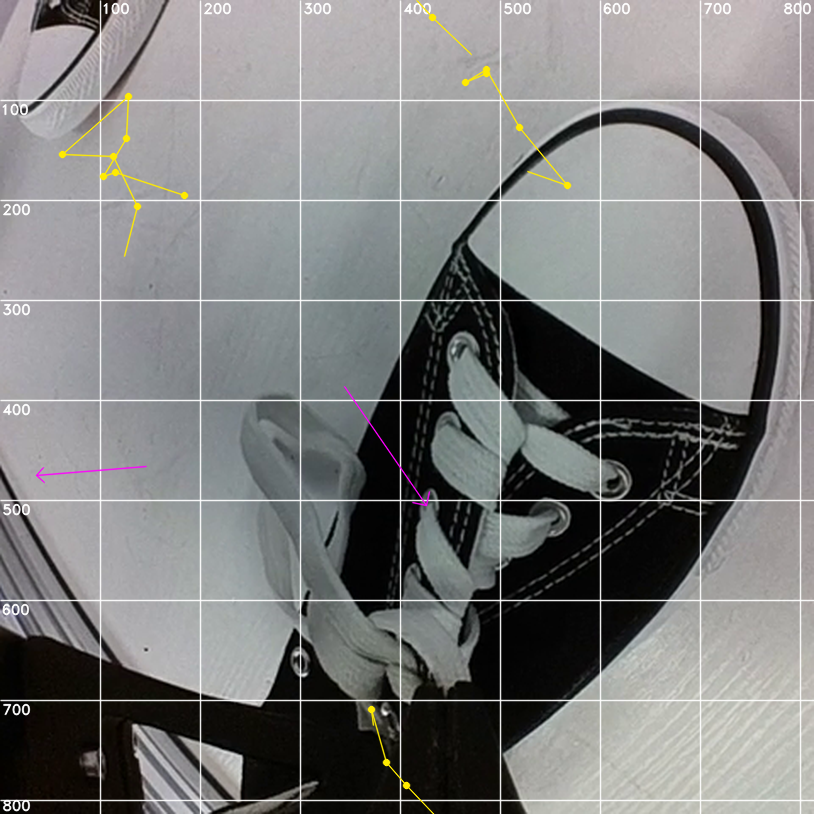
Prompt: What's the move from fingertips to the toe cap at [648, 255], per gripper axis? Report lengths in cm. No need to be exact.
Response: 3 cm to the right, 7 cm up, 4 cm forward

